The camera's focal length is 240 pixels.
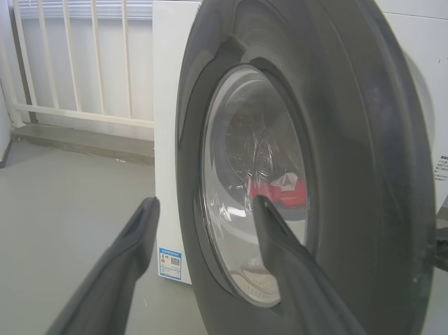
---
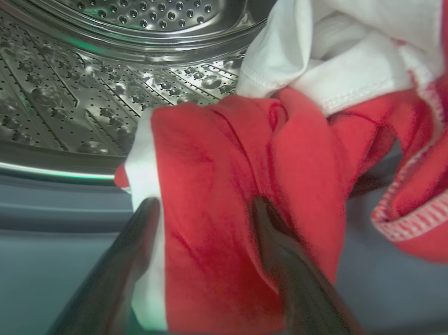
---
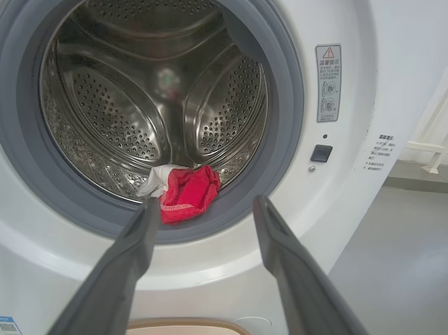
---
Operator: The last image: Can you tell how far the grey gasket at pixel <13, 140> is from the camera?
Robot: 222 millimeters.
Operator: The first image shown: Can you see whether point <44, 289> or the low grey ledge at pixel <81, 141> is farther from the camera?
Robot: The low grey ledge at pixel <81, 141>.
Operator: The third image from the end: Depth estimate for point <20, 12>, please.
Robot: 1073 millimeters.
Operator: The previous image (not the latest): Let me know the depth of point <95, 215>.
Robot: 132 millimeters.
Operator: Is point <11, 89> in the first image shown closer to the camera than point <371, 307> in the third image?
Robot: Nope.
